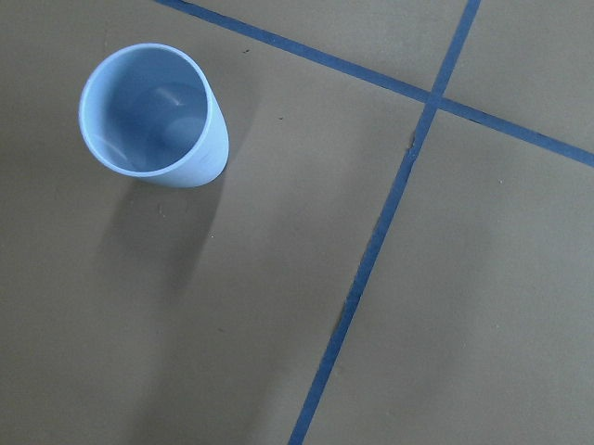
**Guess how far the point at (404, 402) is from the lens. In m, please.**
0.326 metres

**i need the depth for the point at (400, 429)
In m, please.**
0.324 metres

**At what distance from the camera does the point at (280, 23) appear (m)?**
0.357 metres

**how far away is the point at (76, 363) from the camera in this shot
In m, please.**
0.338 metres

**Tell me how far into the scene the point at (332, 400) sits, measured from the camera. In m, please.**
0.328 metres

